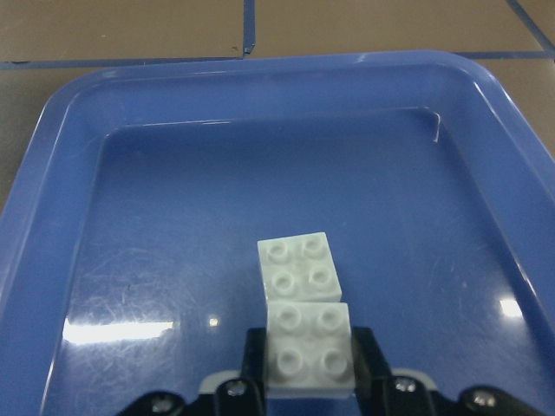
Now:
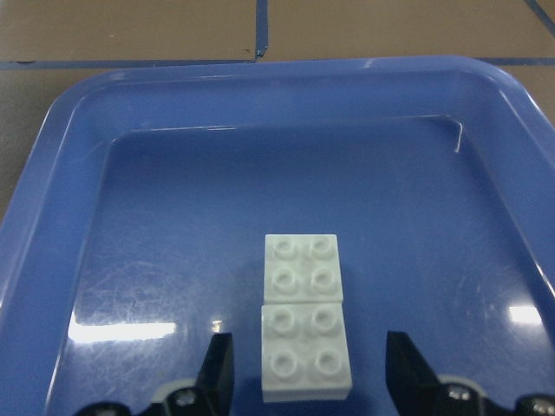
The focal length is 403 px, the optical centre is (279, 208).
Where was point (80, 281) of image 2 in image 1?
[77, 267]
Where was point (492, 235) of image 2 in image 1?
[467, 218]
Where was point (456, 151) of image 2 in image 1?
[435, 141]
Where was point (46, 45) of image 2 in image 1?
[40, 46]
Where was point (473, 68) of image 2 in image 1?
[449, 61]
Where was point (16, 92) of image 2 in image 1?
[12, 91]
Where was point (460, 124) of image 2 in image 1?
[437, 115]
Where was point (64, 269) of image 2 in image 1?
[62, 256]
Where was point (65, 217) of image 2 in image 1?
[62, 208]
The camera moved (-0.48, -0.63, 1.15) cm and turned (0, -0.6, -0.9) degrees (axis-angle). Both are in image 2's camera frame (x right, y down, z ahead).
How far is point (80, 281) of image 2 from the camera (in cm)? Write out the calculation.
Match in image 1: (77, 267)
Lens distortion: small
Without the rotation = (77, 267) rotated by (0, 0.6, 0.9) degrees = (81, 264)
Shift in y = 264 - 281 = -17 px
Pixels from centre = 264 - 208 = 56 px
Depth = (focal length * move down - pixels from centre * move ahead) / shift = (403 * (-0.63) - 56 * 1.15) / (-17) = (-253.89 - 64.4) / (-17) = -318.29 / (-17) = 18.7 cm
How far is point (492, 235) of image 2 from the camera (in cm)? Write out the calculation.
Match in image 1: (467, 218)
Lens distortion: small
Without the rotation = (467, 218) rotated by (0, 0.6, 0.9) degrees = (472, 221)
Shift in x = 472 - 492 = -20 px
Pixels from centre = 472 - 279 = 193 px
Depth = (focal length * move right - pixels from centre * move ahead) / shift = (403 * (-0.48) - 193 * 1.15) / (-20) = (-193.44 - 221.95) / (-20) = -415.39 / (-20) = 20.8 cm
